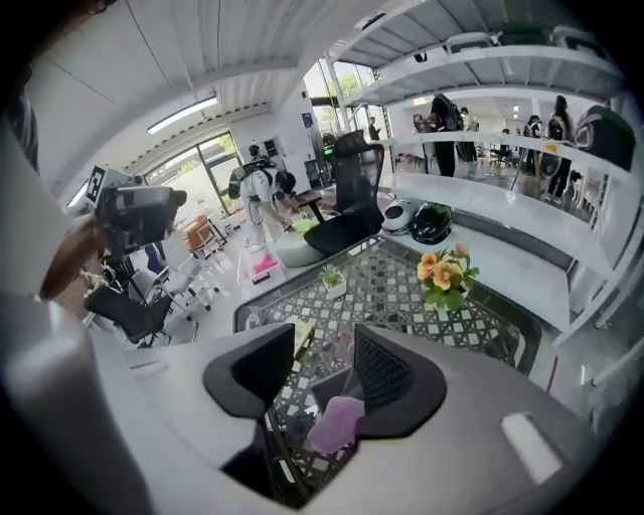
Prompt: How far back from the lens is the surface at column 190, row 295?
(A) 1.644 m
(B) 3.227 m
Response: A

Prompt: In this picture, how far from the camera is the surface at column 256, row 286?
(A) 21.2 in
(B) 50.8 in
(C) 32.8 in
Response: B

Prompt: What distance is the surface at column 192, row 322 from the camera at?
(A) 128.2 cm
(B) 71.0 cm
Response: A

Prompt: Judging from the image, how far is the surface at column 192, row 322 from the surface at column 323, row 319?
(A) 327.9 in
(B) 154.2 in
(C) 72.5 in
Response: C

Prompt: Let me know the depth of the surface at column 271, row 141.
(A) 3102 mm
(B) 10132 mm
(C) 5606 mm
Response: A

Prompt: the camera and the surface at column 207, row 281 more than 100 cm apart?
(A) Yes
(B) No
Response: A

